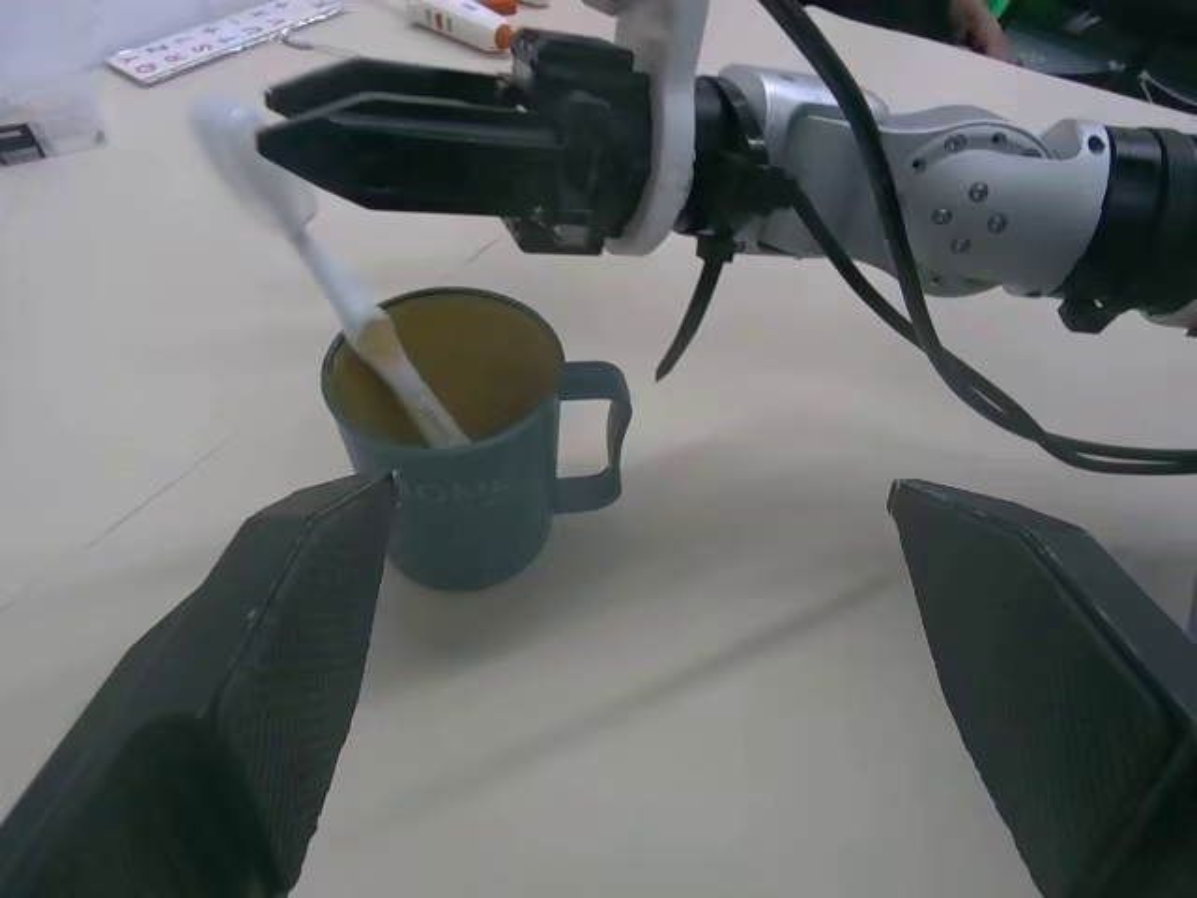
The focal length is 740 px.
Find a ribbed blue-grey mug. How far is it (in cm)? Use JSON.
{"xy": [475, 509], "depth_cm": 24.9}
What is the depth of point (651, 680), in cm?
26.8
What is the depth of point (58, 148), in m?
0.52
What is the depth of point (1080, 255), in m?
0.24
